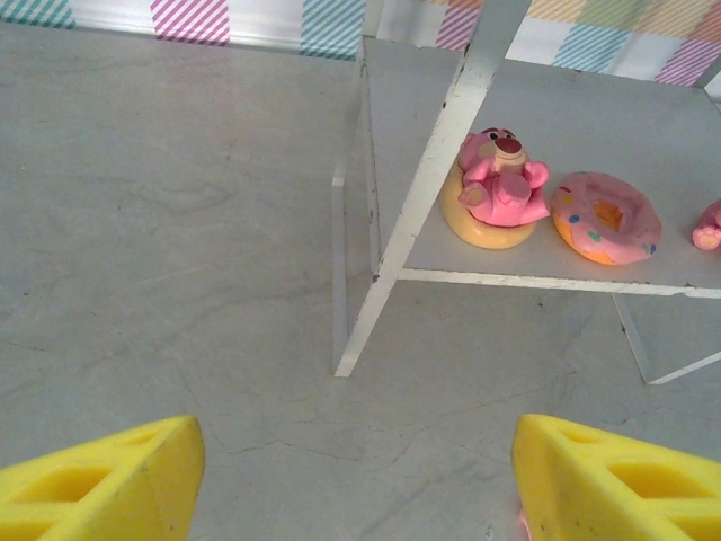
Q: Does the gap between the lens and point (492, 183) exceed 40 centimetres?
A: no
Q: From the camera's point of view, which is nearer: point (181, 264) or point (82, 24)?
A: point (181, 264)
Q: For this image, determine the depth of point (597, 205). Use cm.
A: 24.7 centimetres
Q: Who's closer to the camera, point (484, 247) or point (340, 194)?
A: point (484, 247)
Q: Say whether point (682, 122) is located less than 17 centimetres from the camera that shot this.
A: no
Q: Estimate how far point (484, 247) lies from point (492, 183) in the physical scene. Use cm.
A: 3.4 centimetres
